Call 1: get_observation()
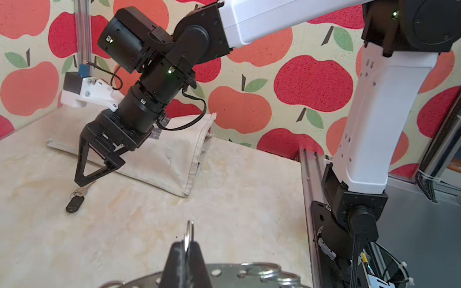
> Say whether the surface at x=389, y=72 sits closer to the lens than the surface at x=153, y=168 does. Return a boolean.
true
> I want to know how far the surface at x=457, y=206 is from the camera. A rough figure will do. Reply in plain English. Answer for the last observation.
The surface at x=457, y=206 appears at a camera distance of 0.73 metres.
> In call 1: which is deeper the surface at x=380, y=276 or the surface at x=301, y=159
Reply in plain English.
Of the surface at x=380, y=276 and the surface at x=301, y=159, the one farther from the camera is the surface at x=301, y=159.
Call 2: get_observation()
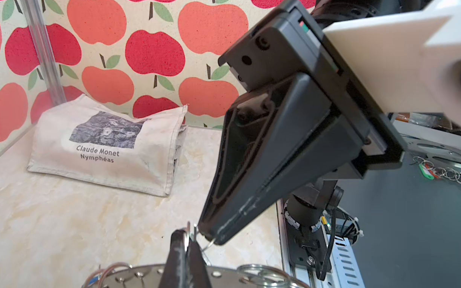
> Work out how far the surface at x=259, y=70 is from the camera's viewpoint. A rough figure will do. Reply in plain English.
Seen from the camera, the surface at x=259, y=70 lies at a depth of 0.15 metres.
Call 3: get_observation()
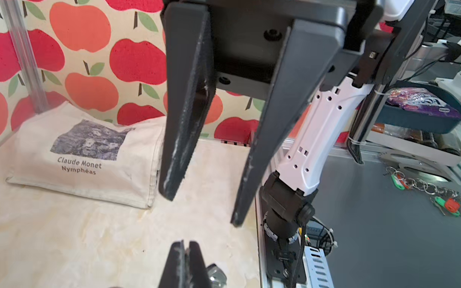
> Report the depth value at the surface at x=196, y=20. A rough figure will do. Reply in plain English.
The surface at x=196, y=20 sits 0.11 metres from the camera.
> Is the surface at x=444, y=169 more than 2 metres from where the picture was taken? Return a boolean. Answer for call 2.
false
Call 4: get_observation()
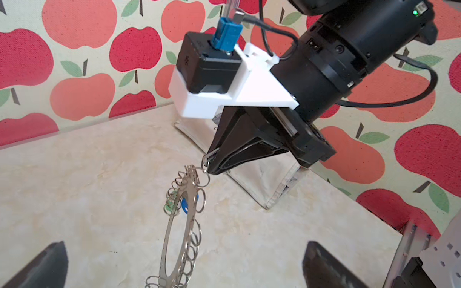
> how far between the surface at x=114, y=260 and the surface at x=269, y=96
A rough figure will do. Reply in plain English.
A straight line from the surface at x=114, y=260 to the surface at x=269, y=96 would be 0.41 metres long.
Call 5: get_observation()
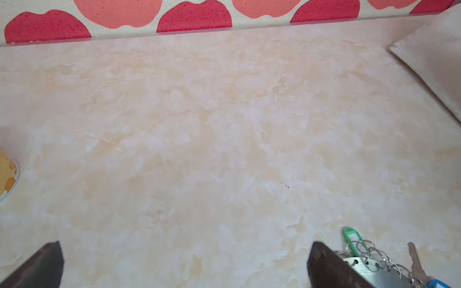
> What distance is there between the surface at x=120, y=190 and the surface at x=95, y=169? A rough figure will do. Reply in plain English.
Straight-line distance, the surface at x=120, y=190 to the surface at x=95, y=169: 0.05 metres.
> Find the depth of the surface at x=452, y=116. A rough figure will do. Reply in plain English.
The surface at x=452, y=116 sits 0.52 metres from the camera.
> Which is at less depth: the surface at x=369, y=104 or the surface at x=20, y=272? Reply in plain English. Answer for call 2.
Of the surface at x=369, y=104 and the surface at x=20, y=272, the camera is closer to the surface at x=369, y=104.
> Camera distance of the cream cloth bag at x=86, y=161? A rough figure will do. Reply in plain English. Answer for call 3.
The camera sees the cream cloth bag at x=86, y=161 at a depth of 0.54 metres.
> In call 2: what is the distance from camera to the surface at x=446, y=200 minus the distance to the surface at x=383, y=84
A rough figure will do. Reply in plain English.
Behind the surface at x=383, y=84, at a greater camera distance, sits the surface at x=446, y=200, by 0.55 metres.
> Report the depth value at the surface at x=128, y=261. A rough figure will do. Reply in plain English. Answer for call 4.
Looking through the camera, the surface at x=128, y=261 is about 0.45 metres away.
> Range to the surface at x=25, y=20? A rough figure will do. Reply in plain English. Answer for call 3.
The surface at x=25, y=20 appears at a camera distance of 0.62 metres.
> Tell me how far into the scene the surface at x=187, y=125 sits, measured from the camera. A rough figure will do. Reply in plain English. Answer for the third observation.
The surface at x=187, y=125 appears at a camera distance of 0.11 metres.
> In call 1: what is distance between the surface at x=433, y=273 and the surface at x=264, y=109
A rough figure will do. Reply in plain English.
Taking depth into account, the surface at x=433, y=273 and the surface at x=264, y=109 are 0.44 metres apart.
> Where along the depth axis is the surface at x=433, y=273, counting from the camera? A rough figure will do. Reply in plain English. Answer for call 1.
The depth of the surface at x=433, y=273 is 0.54 metres.
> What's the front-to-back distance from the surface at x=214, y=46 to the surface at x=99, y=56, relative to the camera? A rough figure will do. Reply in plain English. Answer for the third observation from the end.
The distance from the camera to the surface at x=99, y=56 minus the distance to the surface at x=214, y=46 comes out to 0.55 metres.
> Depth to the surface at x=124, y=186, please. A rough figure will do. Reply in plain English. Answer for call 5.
The depth at the surface at x=124, y=186 is 0.34 metres.
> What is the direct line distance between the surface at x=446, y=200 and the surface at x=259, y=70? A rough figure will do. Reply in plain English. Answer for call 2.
The distance from the surface at x=446, y=200 to the surface at x=259, y=70 is 0.71 metres.
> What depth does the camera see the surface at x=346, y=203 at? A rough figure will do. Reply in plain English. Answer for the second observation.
The range from the camera to the surface at x=346, y=203 is 0.63 metres.
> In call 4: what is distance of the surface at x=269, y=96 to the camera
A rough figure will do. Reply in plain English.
As far as I can tell, the surface at x=269, y=96 is 0.19 metres from the camera.
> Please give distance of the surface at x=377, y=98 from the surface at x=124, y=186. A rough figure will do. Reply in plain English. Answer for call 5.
A straight line from the surface at x=377, y=98 to the surface at x=124, y=186 would be 0.47 metres long.
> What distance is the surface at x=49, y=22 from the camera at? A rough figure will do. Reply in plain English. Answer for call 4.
As far as I can tell, the surface at x=49, y=22 is 0.50 metres from the camera.
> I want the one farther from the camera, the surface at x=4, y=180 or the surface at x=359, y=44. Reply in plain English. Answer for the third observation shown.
From the camera's viewpoint, the farther of the surface at x=4, y=180 and the surface at x=359, y=44 is the surface at x=4, y=180.
